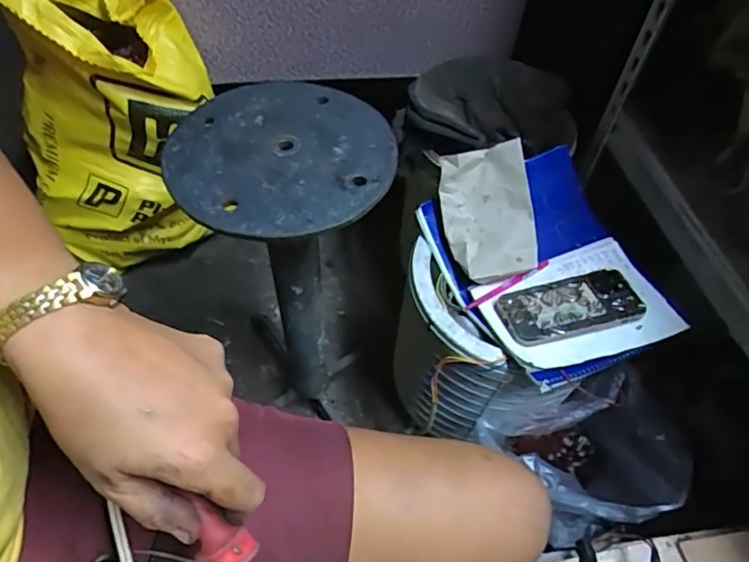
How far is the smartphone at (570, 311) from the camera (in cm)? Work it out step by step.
Edges: (503, 324), (634, 291)
True span across the line of sight ≈ 16.3 cm
Apparent span = √((634 - 503)² + (324 - 291)²) = 135 px
Focal length ≈ 540 px
Depth = focal length · true span / apparent span = 540 · 16.3 / 135 = 65.2 cm
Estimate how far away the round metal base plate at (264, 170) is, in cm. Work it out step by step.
Edges: (160, 159), (398, 159)
True span across the line of sight ≈ 22.4 cm
Apparent span = 398 - 160 = 238 px
Depth = focal length · true span / apparent span = 540 · 22.4 / 238 = 50.8 cm
